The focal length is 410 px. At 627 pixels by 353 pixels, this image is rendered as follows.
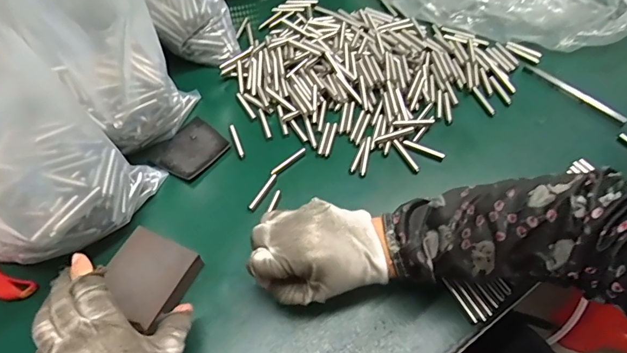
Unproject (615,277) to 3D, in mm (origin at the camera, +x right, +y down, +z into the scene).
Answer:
(191, 64, 255)

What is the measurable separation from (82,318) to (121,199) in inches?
4.95

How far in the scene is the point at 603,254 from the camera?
263 mm

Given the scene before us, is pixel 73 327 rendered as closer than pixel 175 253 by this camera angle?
Yes

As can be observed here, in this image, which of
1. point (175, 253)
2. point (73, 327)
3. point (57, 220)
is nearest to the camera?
point (73, 327)

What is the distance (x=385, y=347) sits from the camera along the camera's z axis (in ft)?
1.155

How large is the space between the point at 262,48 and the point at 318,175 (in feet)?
0.674

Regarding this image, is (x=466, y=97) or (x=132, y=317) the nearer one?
(x=132, y=317)

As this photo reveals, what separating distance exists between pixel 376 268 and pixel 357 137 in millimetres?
188

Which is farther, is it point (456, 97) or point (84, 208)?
point (456, 97)

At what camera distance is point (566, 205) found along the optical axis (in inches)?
10.96

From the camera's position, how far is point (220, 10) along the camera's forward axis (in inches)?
21.22

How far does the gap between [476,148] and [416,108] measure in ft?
0.286

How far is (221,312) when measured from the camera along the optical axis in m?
0.375

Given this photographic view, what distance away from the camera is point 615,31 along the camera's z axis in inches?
22.06

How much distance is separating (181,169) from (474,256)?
31.6 centimetres

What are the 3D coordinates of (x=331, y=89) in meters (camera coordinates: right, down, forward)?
(0.023, -0.109, 0.515)

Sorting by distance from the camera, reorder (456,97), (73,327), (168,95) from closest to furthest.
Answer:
1. (73,327)
2. (168,95)
3. (456,97)

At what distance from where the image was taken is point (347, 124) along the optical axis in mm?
493

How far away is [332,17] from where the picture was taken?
0.614 m

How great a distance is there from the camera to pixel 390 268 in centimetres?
33.8

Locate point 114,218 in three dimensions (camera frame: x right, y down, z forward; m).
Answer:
(-0.187, 0.039, 0.391)

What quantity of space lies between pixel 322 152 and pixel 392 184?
8.7cm
